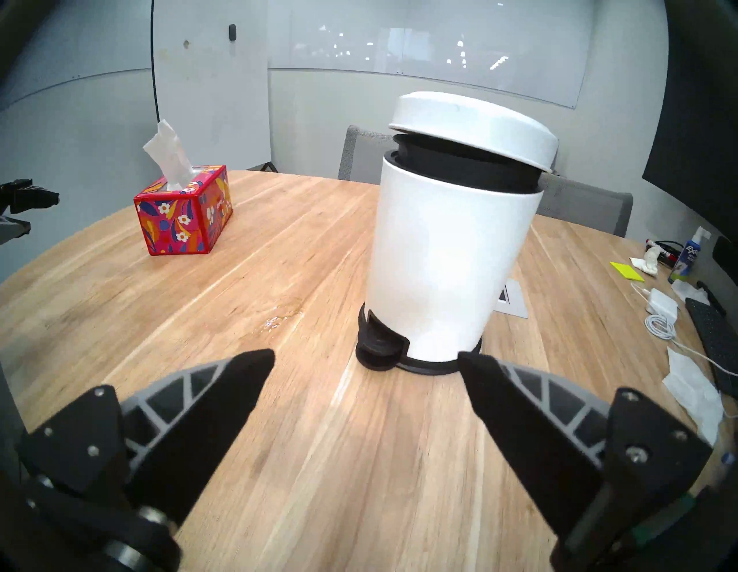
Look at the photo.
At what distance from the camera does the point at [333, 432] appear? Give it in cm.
27.5
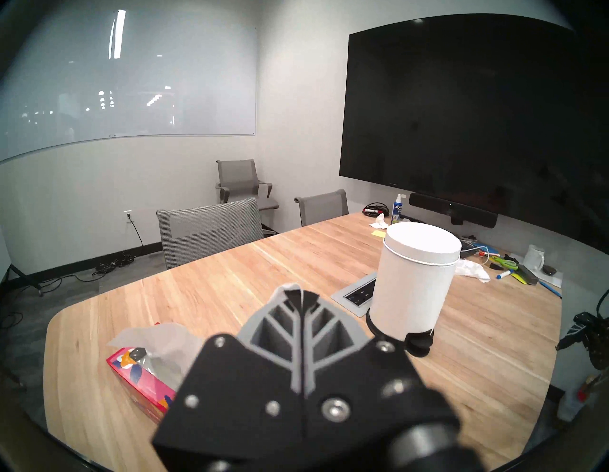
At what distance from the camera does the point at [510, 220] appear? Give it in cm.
102.3
